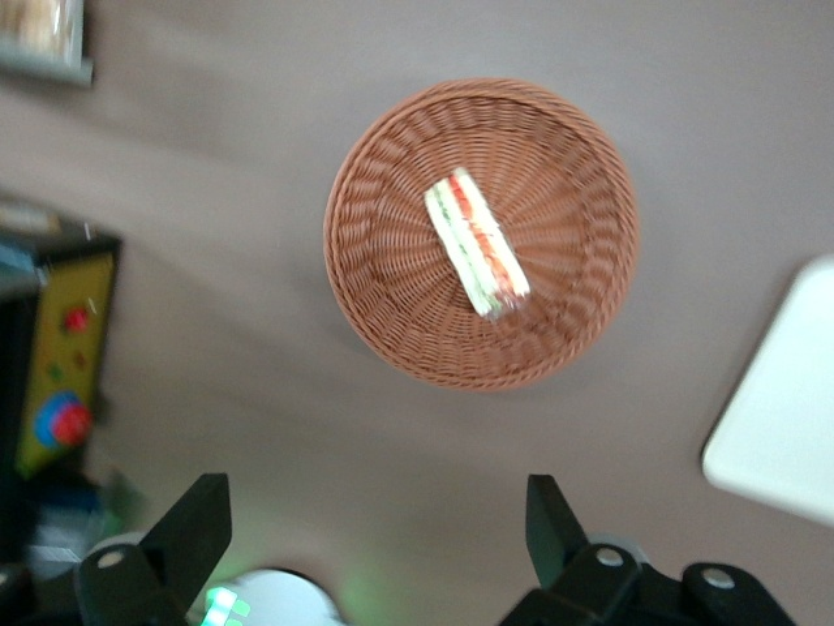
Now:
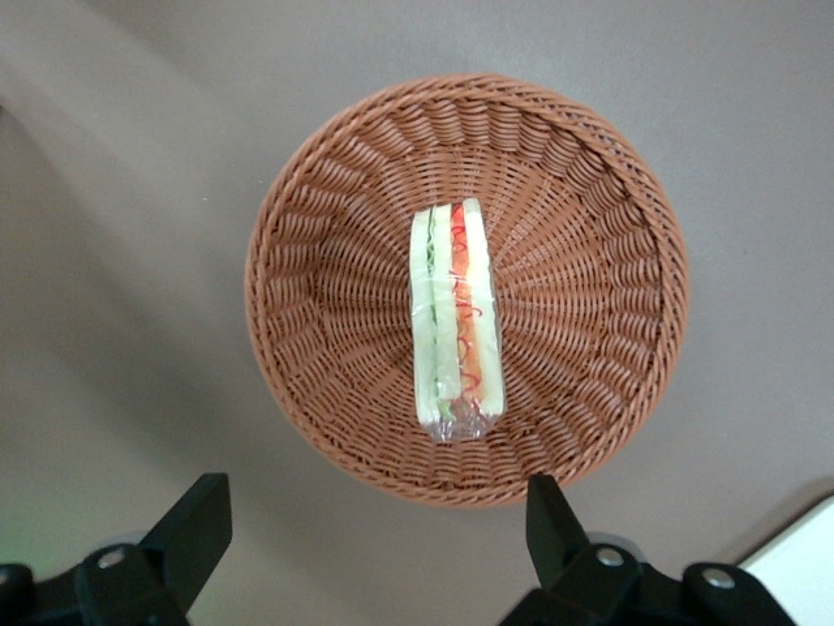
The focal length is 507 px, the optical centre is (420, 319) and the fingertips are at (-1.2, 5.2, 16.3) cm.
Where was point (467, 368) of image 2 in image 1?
[497, 271]
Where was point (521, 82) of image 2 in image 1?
[459, 80]
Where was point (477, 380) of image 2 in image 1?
[506, 275]
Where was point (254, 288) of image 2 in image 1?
[339, 284]
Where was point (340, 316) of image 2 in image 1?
[400, 285]
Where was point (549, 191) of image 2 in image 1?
[508, 141]
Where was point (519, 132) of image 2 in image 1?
[472, 111]
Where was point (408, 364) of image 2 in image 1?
[459, 298]
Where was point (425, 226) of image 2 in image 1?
[434, 197]
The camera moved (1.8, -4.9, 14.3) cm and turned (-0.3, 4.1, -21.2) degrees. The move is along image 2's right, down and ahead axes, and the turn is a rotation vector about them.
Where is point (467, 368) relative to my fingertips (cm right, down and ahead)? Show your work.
Match in image 1: (497, 271)
Lens distortion: small
With the camera's turn undone = (497, 271) rotated by (0.3, -4.1, 21.2) degrees = (474, 293)
Shift in y = 293 − 368 = -75 px
Pixels from centre = 293 − 319 = -26 px
Depth = (focal length × move down − pixels from centre × move ahead) ÷ shift = (507 × (-4.9) − (-26) × 14.3) ÷ (-75) = (-2484.3 − (-371.8)) ÷ (-75) = -2112.5 ÷ (-75) = 28.2 cm
Right of the camera = (x − centre x) × depth ÷ focal length = (467 − 420) × 28.2 ÷ 507 = 2.6 cm
Down from the camera = (y − centre y) × depth ÷ focal length = (368 − 319) × 28.2 ÷ 507 = 2.7 cm
Offset = (right, down, depth) − fingertips = (2.6, 2.7, 28.2) − (-1.2, 5.2, 16.3) = (3.8, -2.5, 11.9) cm
If I closed now, would that point be between the fingertips? no
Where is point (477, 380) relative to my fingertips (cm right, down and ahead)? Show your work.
Match in image 1: (506, 275)
Lens distortion: small
With the camera's turn undone = (506, 275) rotated by (0.3, -4.1, 21.2) degrees = (480, 300)
Shift in y = 300 − 380 = -80 px
Pixels from centre = 300 − 319 = -19 px
Depth = (focal length × move down − pixels from centre × move ahead) ÷ shift = (507 × (-4.9) − (-19) × 14.3) ÷ (-80) = (-2484.3 − (-271.7)) ÷ (-80) = -2212.6 ÷ (-80) = 27.7 cm
Right of the camera = (x − centre x) × depth ÷ focal length = (477 − 420) × 27.7 ÷ 507 = 3.1 cm
Down from the camera = (y − centre y) × depth ÷ focal length = (380 − 319) × 27.7 ÷ 507 = 3.3 cm
Offset = (right, down, depth) − fingertips = (3.1, 3.3, 27.7) − (-1.2, 5.2, 16.3) = (4.3, -1.9, 11.4) cm
If I closed now, would that point be between the fingertips? no
